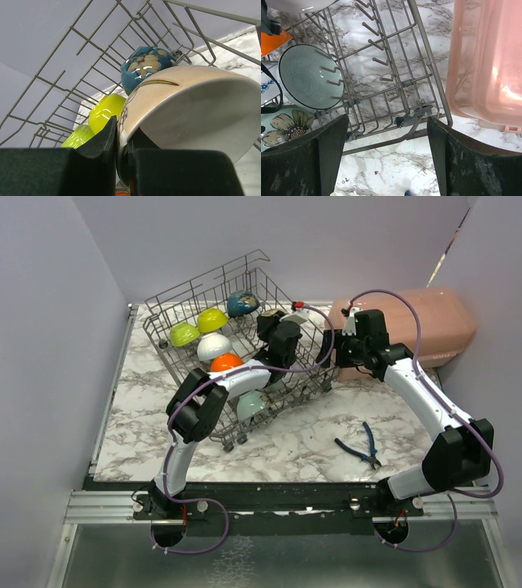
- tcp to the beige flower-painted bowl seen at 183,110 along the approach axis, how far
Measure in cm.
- 1.6 cm
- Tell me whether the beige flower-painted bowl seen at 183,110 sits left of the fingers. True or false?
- false
